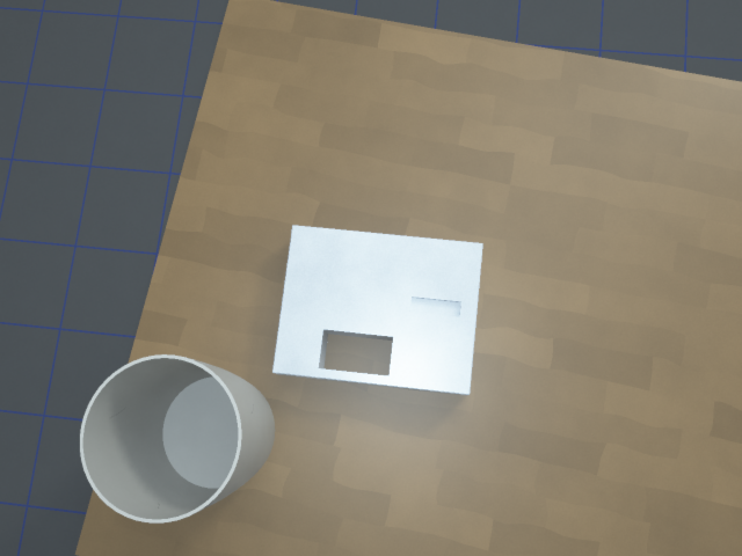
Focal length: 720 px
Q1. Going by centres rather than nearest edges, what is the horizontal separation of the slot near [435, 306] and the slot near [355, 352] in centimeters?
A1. 5cm.

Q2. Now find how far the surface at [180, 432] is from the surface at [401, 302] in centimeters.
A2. 14cm.

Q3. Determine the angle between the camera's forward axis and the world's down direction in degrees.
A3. 11°.

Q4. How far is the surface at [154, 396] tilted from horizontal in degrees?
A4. 87°.

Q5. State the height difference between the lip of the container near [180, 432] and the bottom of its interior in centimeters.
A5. 9cm.

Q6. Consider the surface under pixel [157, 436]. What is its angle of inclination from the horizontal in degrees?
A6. 84°.

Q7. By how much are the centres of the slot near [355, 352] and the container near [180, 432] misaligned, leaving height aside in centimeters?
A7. 9cm.

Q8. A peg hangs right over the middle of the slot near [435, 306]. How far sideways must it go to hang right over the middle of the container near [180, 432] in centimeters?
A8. 14cm.

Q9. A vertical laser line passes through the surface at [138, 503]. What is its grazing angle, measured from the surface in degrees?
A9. 1°.

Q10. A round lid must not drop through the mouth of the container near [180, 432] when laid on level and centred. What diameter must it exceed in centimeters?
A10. 7cm.

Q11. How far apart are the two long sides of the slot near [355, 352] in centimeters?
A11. 2cm.

